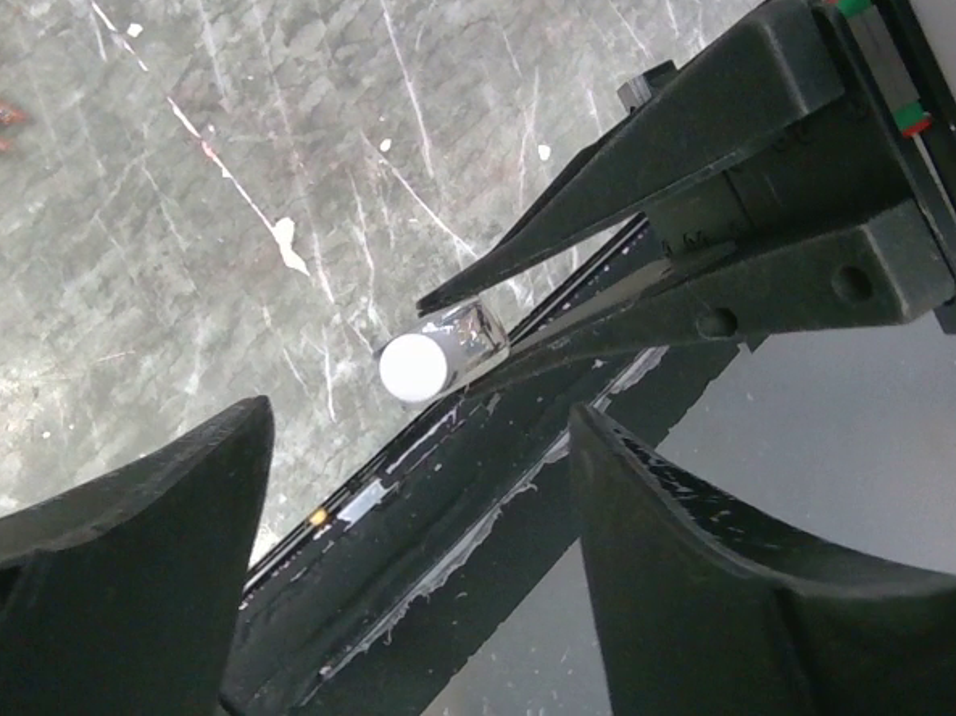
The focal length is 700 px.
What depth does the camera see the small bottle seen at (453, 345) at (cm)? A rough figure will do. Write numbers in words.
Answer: seventeen centimetres
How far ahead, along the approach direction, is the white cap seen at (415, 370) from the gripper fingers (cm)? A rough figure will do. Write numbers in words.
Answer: one centimetre
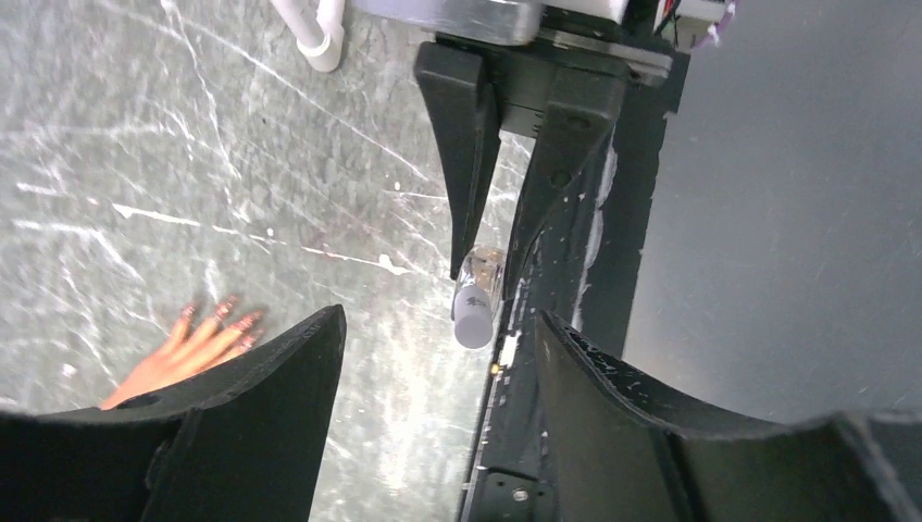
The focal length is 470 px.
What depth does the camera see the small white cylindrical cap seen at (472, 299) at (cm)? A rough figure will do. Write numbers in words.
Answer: twenty-one centimetres
